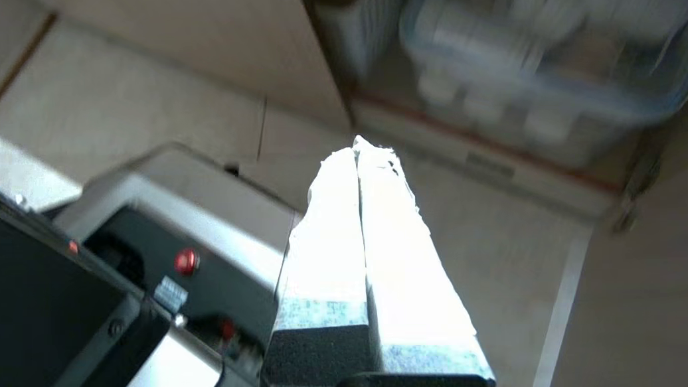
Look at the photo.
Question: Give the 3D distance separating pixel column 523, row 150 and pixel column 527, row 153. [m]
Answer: 0.007 m

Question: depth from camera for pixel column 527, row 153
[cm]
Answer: 63.1 cm

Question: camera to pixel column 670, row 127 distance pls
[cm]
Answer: 49.8 cm

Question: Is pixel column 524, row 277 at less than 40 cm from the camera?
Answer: no

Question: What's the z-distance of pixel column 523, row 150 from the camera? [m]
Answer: 0.633 m

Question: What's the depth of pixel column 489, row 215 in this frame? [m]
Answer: 0.720 m

